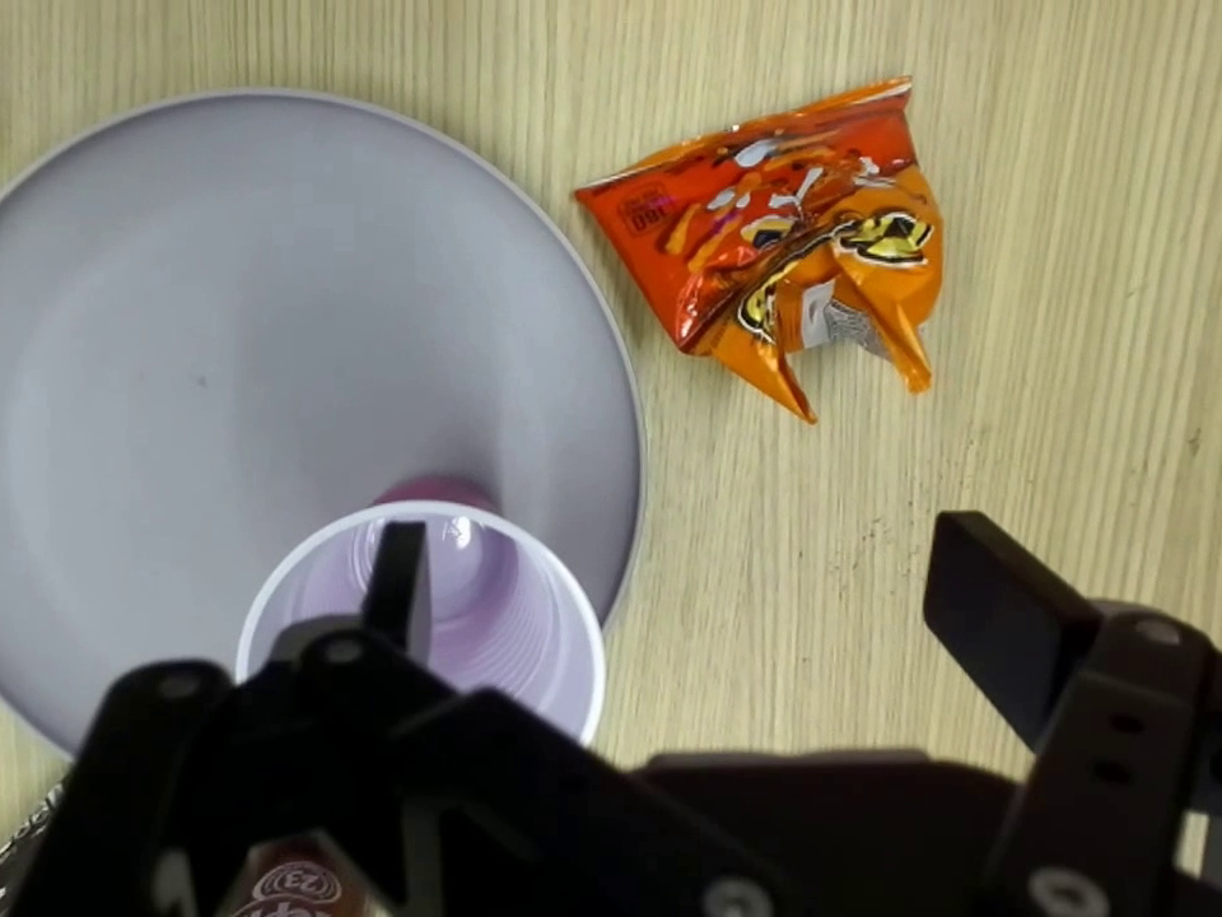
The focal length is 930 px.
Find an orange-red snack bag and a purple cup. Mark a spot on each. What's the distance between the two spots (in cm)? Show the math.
Orange-red snack bag: at (770, 224), depth ≈ 28.9 cm
Purple cup: at (516, 641), depth ≈ 34.1 cm
Difference in the image plane ≈ 16.1 cm
Depth difference = 34.1 - 28.9 = 5.2 cm
Straight-line distance = √(difference in the image plane² + depth difference²) = √(16.1² + 5.2²) = 16.9 cm
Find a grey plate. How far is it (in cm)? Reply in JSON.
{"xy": [267, 316], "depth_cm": 33.5}
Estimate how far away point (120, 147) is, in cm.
31.9
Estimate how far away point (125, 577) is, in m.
0.349
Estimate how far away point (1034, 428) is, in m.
0.352
